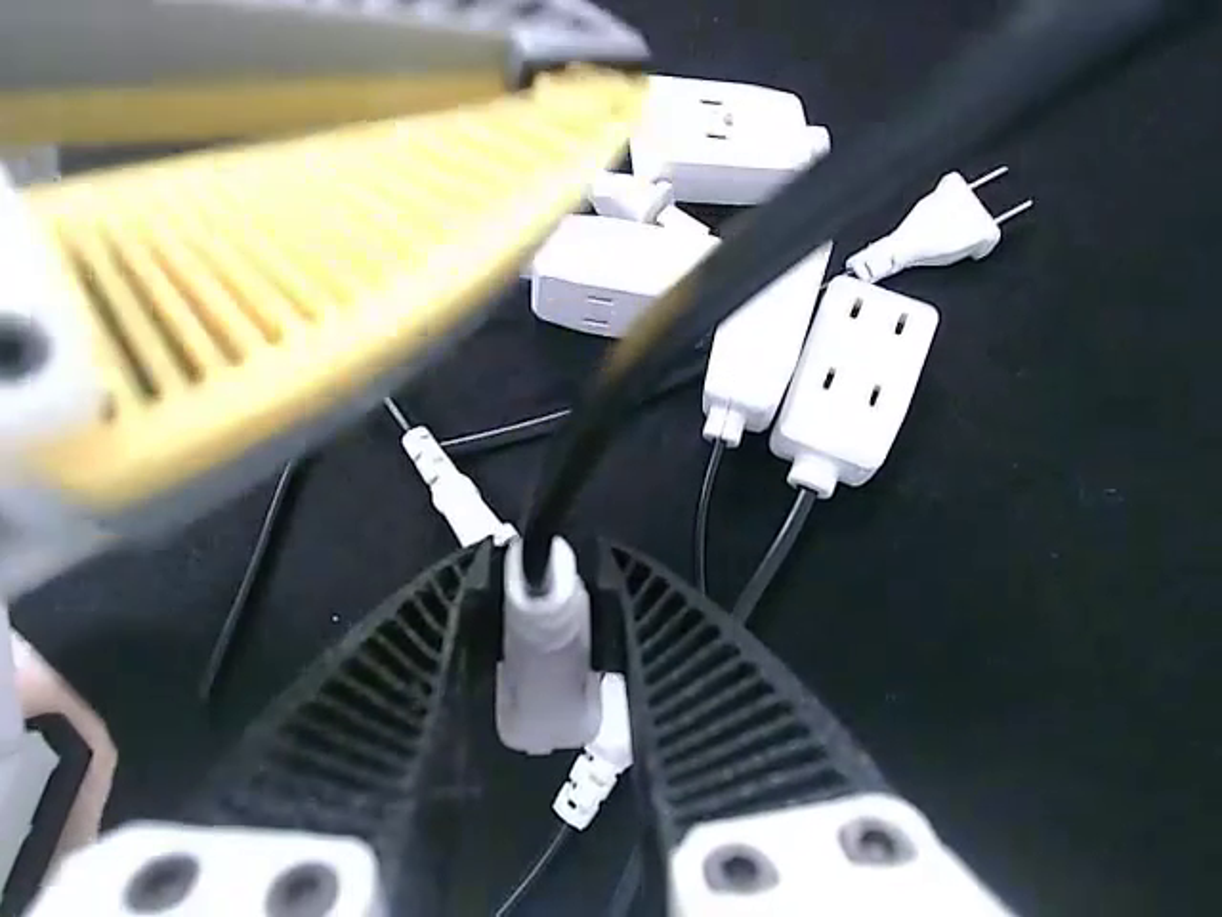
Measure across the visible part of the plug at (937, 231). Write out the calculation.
Actual size ≈ 2.0 cm
Edges: (917, 207), (962, 259)
Apparent size = √((962 − 917)² + (259 − 207)²) = 69 px
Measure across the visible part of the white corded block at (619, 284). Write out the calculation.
Actual size ≈ 3.0 cm
Edges: (611, 335), (630, 222)
Apparent size = √((630 − 611)² + (335 − 222)²) = 115 px
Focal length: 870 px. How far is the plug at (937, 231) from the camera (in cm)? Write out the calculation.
Depth = focal length × actual size / apparent size = 870 × 2.0 / 69 = 25.2 cm
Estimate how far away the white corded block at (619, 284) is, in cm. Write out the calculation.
Depth = focal length × actual size / apparent size = 870 × 3.0 / 115 = 22.7 cm
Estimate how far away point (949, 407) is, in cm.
23.6
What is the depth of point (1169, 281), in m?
0.248
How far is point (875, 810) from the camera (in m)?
0.078
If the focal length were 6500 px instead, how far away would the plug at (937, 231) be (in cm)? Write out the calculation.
Depth = focal length × actual size / apparent size = 6500 × 2.0 / 69 = 188.4 cm
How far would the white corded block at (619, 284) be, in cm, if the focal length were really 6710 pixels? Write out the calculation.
Depth = focal length × actual size / apparent size = 6710 × 3.0 / 115 = 175.0 cm
